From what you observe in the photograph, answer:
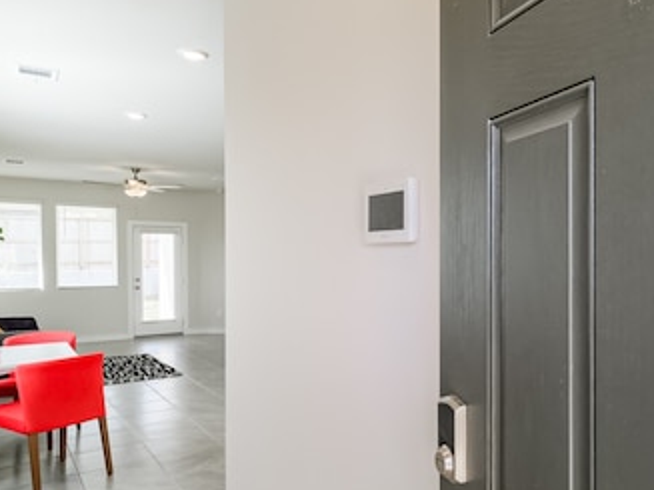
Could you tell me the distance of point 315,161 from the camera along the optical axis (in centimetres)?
180

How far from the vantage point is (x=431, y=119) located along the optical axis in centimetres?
124

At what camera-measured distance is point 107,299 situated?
11.4 m

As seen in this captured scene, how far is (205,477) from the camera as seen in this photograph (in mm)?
4188

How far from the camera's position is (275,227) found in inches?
82.6

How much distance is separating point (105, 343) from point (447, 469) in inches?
436

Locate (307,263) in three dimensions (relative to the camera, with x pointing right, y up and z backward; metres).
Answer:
(-0.05, -0.06, -1.83)

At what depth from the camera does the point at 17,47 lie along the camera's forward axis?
431 centimetres

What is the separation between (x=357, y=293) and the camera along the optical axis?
5.05ft

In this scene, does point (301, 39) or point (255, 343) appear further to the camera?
point (255, 343)

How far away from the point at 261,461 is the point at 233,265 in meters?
0.77

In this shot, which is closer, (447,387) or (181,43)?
(447,387)

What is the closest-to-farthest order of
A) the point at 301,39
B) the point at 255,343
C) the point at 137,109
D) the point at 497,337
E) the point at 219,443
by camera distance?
the point at 497,337 → the point at 301,39 → the point at 255,343 → the point at 219,443 → the point at 137,109

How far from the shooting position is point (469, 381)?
2.77 ft

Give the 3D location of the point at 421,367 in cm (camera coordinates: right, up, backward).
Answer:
(20, -26, -126)

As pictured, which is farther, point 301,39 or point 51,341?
point 51,341

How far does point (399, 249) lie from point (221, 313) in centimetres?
1140

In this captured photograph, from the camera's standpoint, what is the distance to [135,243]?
38.5ft

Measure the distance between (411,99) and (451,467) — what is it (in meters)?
0.79

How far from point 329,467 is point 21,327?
8290 millimetres

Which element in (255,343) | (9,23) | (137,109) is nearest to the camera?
(255,343)

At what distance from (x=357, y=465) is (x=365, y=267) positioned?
0.50 m

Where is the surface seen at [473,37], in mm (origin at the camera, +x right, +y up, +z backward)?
(212, 299, -857)
